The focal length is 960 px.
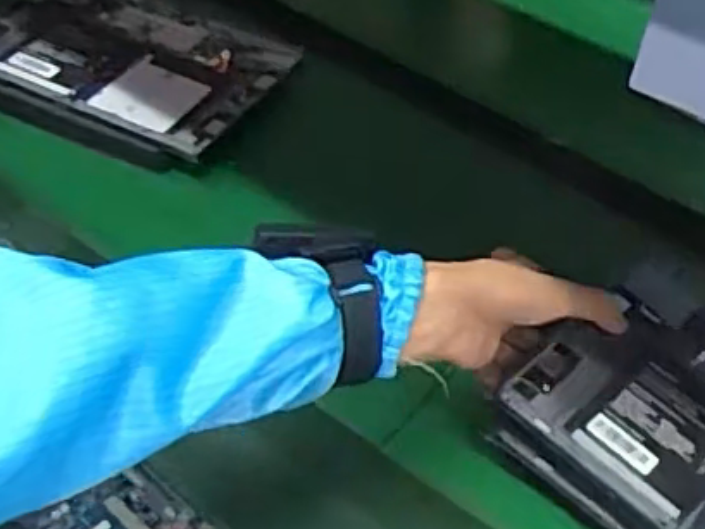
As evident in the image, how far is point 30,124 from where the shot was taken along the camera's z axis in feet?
2.763

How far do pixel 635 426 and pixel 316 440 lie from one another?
0.652 feet

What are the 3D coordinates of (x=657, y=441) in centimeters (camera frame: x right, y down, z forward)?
(17.7, 10.4, 54.5)

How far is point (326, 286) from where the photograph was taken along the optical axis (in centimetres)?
50.3

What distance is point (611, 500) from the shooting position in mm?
526

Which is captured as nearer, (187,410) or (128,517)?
(187,410)

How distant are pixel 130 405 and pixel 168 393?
0.062ft

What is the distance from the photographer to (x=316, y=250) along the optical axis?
0.522 m

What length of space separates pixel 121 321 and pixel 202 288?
0.045 metres

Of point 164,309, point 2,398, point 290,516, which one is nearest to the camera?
point 2,398

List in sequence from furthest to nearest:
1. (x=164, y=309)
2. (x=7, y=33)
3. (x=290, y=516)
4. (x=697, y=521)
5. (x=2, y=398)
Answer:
1. (x=7, y=33)
2. (x=290, y=516)
3. (x=697, y=521)
4. (x=164, y=309)
5. (x=2, y=398)

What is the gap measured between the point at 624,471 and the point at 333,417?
19.1 cm

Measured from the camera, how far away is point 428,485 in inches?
23.14

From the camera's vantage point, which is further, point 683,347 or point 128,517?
point 683,347

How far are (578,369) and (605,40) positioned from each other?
0.505 metres

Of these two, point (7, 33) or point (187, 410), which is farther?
point (7, 33)

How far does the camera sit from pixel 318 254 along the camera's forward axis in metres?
0.520

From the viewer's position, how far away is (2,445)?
0.400 metres

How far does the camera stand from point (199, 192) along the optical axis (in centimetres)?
82.0

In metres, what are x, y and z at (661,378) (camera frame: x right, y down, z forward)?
(0.189, 0.070, 0.575)

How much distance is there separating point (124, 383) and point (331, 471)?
19.4 cm

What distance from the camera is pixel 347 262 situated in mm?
517

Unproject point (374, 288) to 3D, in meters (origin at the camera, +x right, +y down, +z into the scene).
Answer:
(0.012, 0.013, 0.508)
